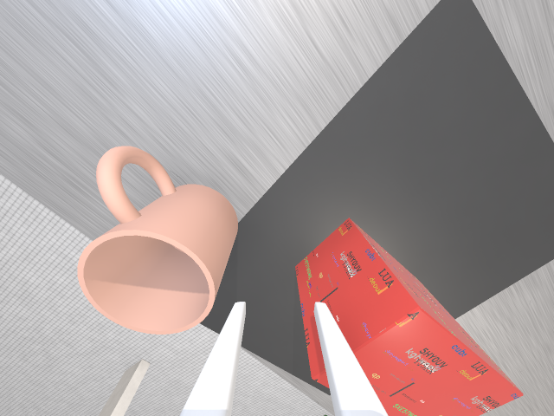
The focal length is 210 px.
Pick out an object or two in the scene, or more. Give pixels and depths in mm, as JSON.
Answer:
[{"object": "mug", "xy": [151, 267], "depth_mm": 157}, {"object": "box", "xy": [396, 331], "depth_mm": 99}]

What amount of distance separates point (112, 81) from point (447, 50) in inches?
8.89

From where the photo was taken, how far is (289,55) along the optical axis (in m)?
0.138

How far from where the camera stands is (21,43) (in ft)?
0.440

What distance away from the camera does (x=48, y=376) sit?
56.71 inches

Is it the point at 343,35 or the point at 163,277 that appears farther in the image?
the point at 163,277

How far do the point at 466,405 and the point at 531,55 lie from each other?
22.9 cm

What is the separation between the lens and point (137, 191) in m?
0.172

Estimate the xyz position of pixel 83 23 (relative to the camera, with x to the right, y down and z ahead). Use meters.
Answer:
(-0.122, -0.116, 0.131)

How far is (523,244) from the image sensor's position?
0.643 ft

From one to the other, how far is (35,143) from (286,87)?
193 mm

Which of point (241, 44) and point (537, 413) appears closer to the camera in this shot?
point (241, 44)

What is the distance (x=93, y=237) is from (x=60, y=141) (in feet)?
0.273

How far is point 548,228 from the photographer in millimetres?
190

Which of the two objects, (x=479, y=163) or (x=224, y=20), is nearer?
(x=224, y=20)

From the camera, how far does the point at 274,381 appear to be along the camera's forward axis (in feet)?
4.915

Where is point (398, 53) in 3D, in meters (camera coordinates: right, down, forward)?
(0.081, -0.102, 0.138)

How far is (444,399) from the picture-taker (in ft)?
0.397
